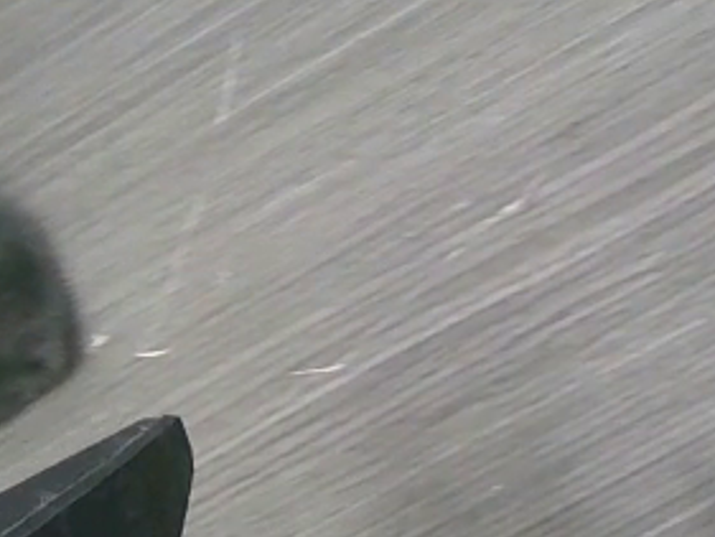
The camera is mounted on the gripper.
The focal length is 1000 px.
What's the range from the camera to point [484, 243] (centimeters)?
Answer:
Roughly 23.9 centimeters from the viewpoint.
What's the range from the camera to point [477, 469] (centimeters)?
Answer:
Roughly 21.6 centimeters from the viewpoint.
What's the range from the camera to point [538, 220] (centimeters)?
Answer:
Roughly 23.6 centimeters from the viewpoint.
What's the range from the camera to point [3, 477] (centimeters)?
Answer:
Roughly 26.6 centimeters from the viewpoint.
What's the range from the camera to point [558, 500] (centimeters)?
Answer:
Roughly 20.6 centimeters from the viewpoint.
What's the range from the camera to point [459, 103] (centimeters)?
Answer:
Roughly 25.8 centimeters from the viewpoint.
